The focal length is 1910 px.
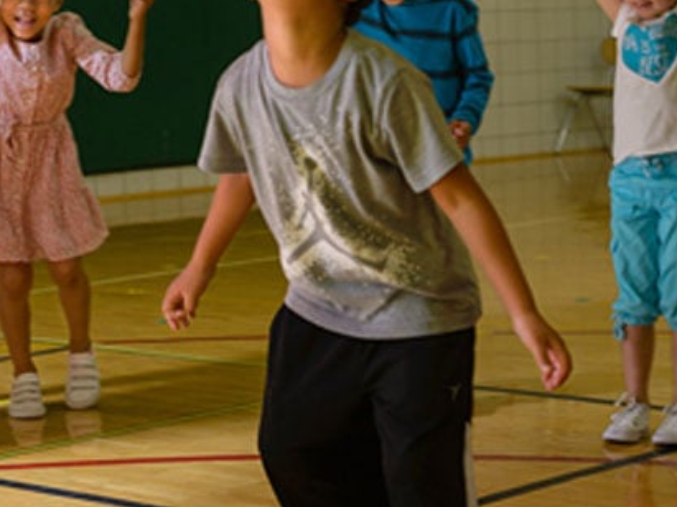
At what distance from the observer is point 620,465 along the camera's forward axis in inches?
143

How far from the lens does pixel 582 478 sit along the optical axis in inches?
139

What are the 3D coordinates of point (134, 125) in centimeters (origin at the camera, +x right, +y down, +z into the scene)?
(-99, -62, 922)

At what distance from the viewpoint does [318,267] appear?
245 centimetres

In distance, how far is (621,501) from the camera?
3.33 m

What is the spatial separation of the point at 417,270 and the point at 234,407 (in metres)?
2.01

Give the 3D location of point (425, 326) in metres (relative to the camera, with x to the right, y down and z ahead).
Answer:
(0.11, 0.09, 2.39)

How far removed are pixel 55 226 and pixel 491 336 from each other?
1.43 meters

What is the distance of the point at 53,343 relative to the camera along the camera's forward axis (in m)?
5.41

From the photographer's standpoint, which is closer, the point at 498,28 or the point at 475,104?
the point at 475,104

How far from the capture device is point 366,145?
7.86 feet

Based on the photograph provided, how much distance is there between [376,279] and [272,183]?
191 mm

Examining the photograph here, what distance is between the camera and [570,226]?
26.7 ft

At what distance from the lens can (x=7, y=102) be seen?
14.4 feet

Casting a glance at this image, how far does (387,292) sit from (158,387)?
2.32 m

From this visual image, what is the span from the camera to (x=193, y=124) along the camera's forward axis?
9.52 meters

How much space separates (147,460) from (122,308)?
2.36 meters

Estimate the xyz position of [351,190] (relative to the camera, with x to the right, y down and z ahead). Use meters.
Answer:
(0.02, -0.08, 2.41)

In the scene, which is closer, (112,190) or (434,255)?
(434,255)

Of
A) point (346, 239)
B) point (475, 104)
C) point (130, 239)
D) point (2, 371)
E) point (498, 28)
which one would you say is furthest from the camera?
point (498, 28)

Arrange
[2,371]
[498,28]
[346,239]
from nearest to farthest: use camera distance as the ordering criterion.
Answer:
[346,239] → [2,371] → [498,28]

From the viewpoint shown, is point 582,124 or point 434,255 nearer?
point 434,255

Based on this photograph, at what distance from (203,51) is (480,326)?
4360mm
